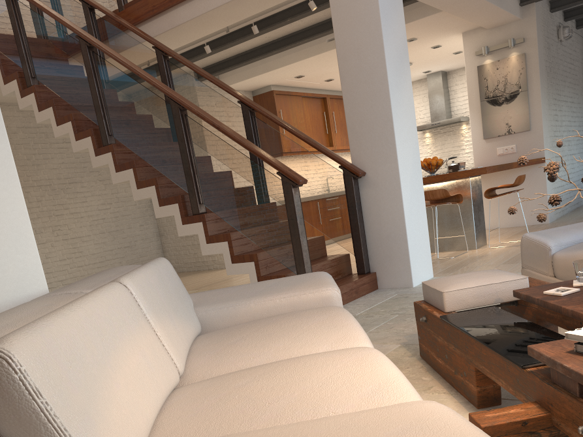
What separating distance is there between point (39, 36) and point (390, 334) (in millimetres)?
4653

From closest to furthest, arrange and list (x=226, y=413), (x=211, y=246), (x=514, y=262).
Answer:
1. (x=226, y=413)
2. (x=211, y=246)
3. (x=514, y=262)

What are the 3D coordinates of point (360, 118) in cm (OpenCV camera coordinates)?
(59, -83, 509)

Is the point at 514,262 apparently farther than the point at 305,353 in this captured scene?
Yes

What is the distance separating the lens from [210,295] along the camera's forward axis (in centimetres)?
288

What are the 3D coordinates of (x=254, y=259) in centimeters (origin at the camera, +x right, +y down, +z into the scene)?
(-30, 34, 467)

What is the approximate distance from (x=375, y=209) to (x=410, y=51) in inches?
199

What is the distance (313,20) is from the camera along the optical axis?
7763mm

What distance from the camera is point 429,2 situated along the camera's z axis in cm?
674

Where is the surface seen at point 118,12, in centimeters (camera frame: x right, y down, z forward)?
(-194, -226, 699)

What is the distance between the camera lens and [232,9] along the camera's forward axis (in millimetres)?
6271

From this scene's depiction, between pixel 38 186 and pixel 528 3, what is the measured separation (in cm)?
722

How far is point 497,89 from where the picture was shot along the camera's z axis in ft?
27.7

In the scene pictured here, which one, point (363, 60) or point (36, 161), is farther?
point (36, 161)

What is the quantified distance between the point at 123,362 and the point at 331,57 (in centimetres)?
794

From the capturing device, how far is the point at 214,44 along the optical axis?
7.83 meters

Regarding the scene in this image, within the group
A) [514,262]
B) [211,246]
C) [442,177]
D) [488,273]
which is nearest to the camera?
[488,273]

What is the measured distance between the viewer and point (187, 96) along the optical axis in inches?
243

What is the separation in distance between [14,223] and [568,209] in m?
8.85

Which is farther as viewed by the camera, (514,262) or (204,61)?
(204,61)

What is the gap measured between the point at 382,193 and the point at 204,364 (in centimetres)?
334

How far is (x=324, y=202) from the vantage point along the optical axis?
17.5ft

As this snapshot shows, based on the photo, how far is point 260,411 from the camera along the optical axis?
1322 millimetres
